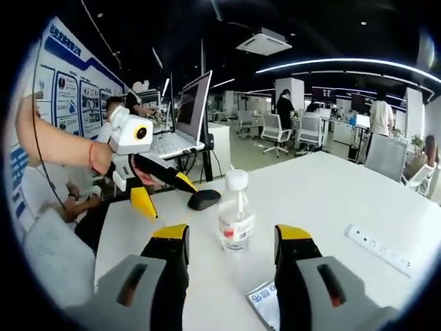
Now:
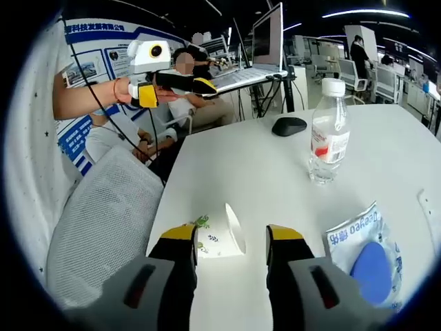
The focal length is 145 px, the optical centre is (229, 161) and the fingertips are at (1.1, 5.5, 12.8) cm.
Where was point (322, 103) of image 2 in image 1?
[227, 195]
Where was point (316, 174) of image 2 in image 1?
[229, 247]
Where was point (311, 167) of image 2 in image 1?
[223, 242]
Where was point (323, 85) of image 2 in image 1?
[228, 180]
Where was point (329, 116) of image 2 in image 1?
[232, 206]
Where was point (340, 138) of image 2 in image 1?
[243, 224]
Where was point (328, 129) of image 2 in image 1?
[231, 218]
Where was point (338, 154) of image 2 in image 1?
[245, 233]
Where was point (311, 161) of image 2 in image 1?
[222, 238]
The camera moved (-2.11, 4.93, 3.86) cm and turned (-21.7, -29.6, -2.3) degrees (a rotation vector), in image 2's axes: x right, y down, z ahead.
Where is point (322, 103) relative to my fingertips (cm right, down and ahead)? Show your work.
Match in image 1: (227, 195)
Lens distortion: too large to triangulate
Depth ≈ 15.0 cm
Right of the camera ≈ 12.2 cm
Down from the camera ≈ -7.5 cm
From the fingertips = (right, down, depth) - fingertips = (12.2, -7.5, 15.0) - (1.1, 5.5, 12.8) = (11.1, -13.0, 2.2) cm
Would the fingertips close on that exact spot? no
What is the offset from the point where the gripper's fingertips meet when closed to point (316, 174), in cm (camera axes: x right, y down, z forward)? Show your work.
Match in image 1: (229, 247)
Lens distortion: too large to triangulate
Depth ≈ 21.1 cm
Right of the camera ≈ 14.6 cm
Down from the camera ≈ 2.2 cm
From the fingertips = (right, down, depth) - fingertips = (14.6, 2.2, 21.1) - (1.1, 5.5, 12.8) = (13.5, -3.3, 8.3) cm
Would the fingertips close on that exact spot? no
